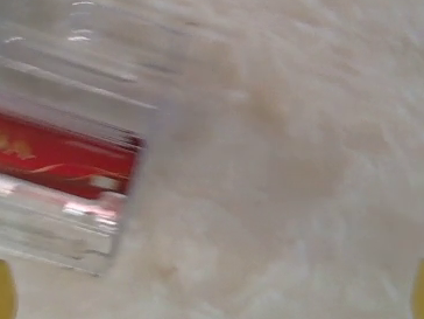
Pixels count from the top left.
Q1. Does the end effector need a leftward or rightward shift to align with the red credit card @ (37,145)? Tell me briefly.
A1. Easy: left.

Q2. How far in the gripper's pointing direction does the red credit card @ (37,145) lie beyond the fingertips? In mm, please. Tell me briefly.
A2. 115 mm from the fingertips.

